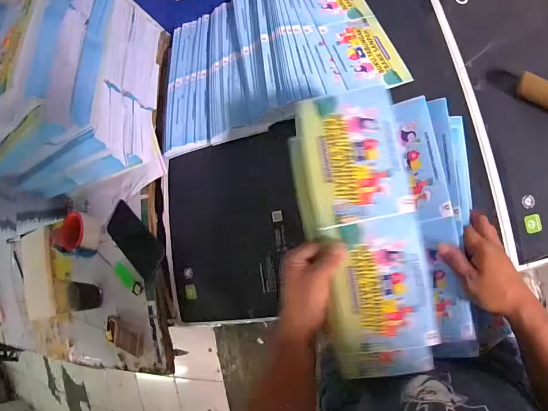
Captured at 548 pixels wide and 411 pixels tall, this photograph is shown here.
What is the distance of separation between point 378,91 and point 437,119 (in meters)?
0.084

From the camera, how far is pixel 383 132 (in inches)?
14.83

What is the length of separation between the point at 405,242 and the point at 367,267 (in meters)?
0.051

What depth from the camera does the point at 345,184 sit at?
38.8 cm

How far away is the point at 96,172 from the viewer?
0.668 metres

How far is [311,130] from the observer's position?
1.322 feet

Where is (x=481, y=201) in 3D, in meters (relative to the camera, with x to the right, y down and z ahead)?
(0.276, -0.004, 0.417)

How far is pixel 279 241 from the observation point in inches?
22.04

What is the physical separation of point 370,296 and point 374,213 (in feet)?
0.308

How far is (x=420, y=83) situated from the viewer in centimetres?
49.7

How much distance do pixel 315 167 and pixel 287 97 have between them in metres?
0.186

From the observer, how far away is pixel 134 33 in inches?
24.81

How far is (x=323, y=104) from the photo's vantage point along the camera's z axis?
1.345ft

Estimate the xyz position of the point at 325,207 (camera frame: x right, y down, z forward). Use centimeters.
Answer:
(5.8, 0.2, 39.5)

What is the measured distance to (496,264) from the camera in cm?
33.2

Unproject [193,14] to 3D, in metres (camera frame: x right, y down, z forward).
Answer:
(-0.202, -0.411, 0.695)

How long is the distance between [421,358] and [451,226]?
164mm
